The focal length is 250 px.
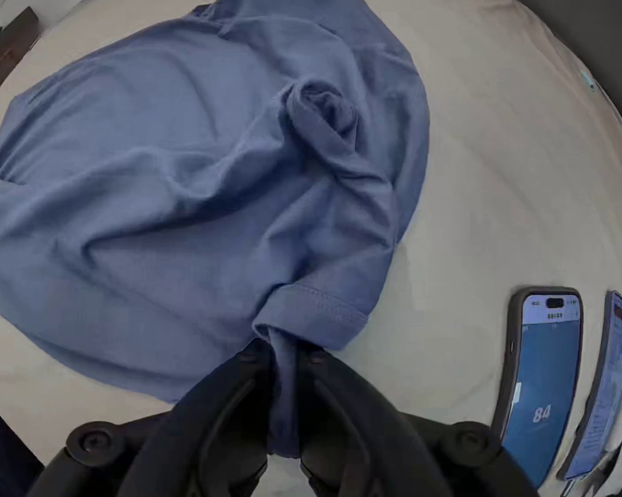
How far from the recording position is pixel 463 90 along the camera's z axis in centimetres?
15.7

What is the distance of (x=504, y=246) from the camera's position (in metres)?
0.135

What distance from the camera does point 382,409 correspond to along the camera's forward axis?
0.062m

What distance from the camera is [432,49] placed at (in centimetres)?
16.8

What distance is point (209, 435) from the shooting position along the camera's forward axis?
0.049 metres

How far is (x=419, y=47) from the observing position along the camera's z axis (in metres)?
0.168

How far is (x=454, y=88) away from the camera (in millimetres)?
158

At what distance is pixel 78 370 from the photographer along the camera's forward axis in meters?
0.104
